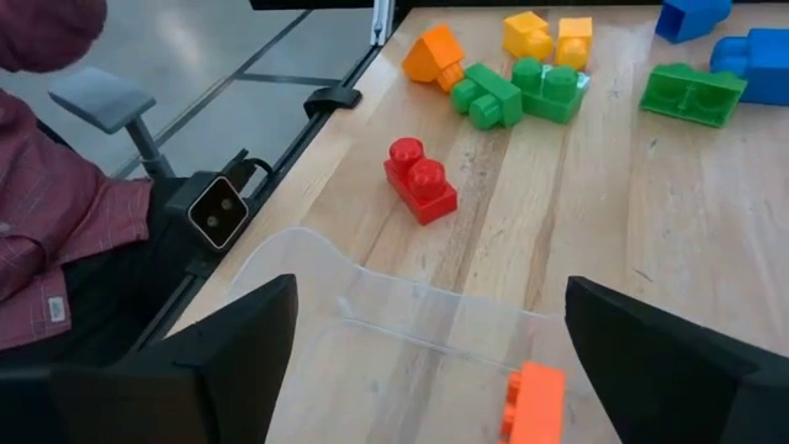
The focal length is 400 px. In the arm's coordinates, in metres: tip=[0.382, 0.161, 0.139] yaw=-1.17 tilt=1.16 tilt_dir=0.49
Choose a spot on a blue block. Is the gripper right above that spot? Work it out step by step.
Blue block: at (752, 56)
Spot straight below the gripper: below the picture
Error right in the picture ~ 0.262 m
Error up in the picture ~ 0.254 m
Picture right, in the arm's axes = (cos(yaw), sin(yaw)) = (cos(-1.17), sin(-1.17)) = (0.390, -0.921)
Picture up, in the arm's axes = (-sin(yaw), cos(yaw)) = (0.921, 0.390)
Move = error right * picture right + error up * picture up = 0.262 * (0.390, -0.921) + 0.254 * (0.921, 0.390) = (0.336, -0.142) m
Target = tip + move = (0.382, 0.161) + (0.336, -0.142) = (0.718, 0.019) m
Length of the move = sqrt(0.336**2 + (-0.142)**2) = 0.365 m
Lined up (within 0.02 m)? 0.365 >= 0.02, so no
